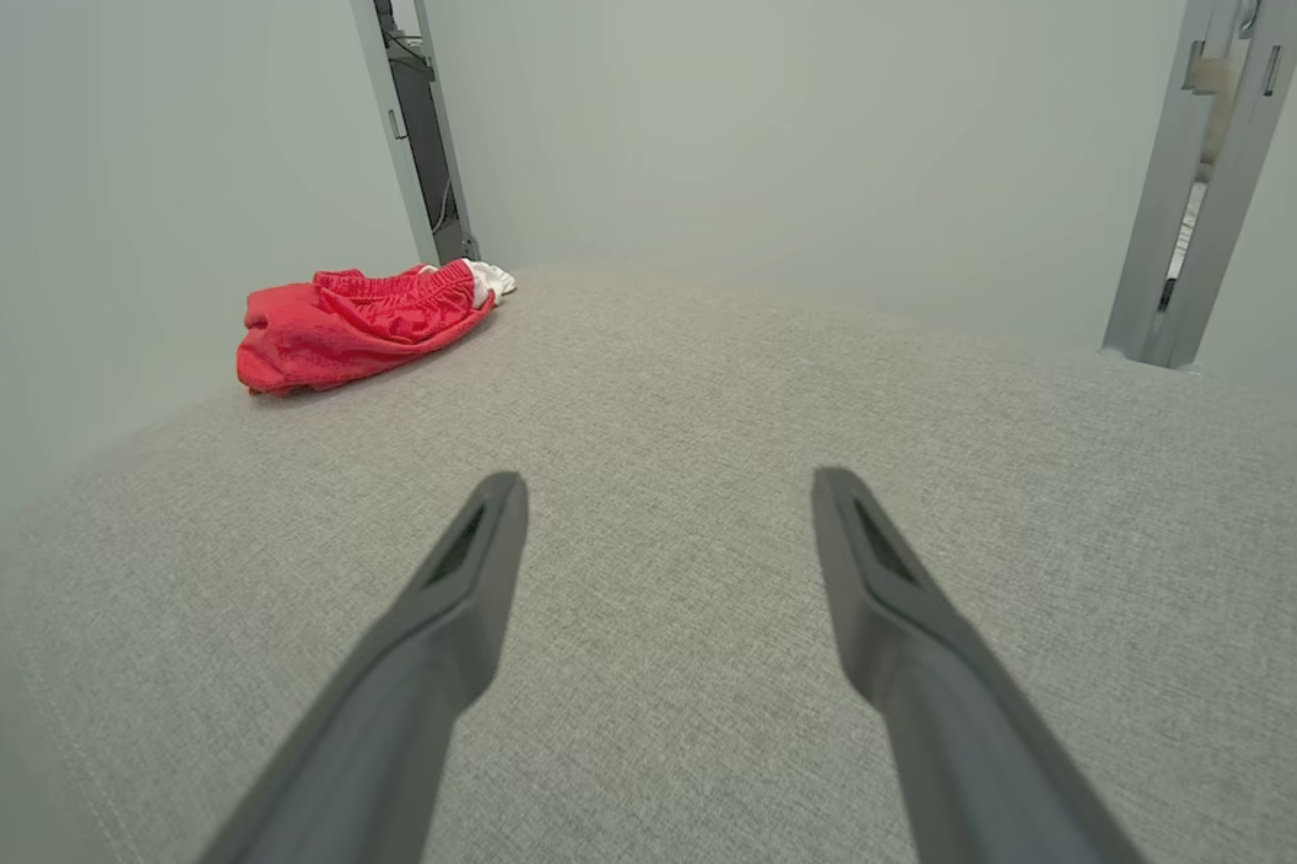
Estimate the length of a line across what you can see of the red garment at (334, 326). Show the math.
Physical span ~ 15.8 cm
Edges: (237, 357), (472, 284)
Apparent span = sqrt((472 - 237)**2 + (357 - 284)**2) = 246 px
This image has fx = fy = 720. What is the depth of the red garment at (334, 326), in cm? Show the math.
Depth = focal length * physical span / apparent span = 720 * 15.8 / 246 = 46.2 cm
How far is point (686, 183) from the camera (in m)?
0.92
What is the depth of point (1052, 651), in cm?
22.8
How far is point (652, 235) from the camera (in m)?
1.00
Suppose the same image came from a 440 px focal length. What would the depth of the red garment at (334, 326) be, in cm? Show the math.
Depth = focal length * physical span / apparent span = 440 * 15.8 / 246 = 28.3 cm
